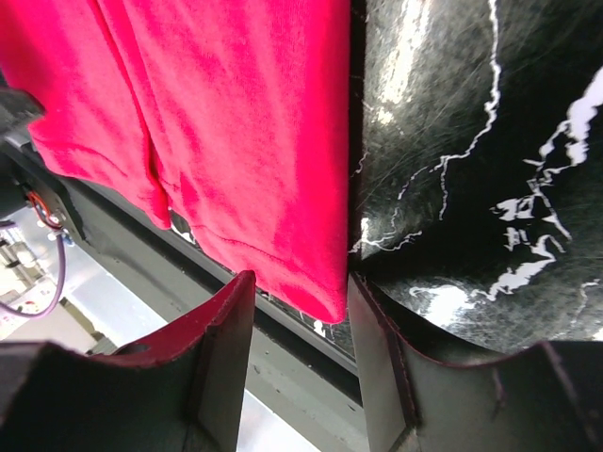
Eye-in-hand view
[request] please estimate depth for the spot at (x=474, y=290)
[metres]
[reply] 0.117m
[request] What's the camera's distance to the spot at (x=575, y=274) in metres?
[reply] 0.094m
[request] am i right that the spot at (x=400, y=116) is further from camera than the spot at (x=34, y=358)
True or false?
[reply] true
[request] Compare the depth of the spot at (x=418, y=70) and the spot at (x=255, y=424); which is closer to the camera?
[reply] the spot at (x=418, y=70)
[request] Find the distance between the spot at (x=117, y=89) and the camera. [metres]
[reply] 0.173m
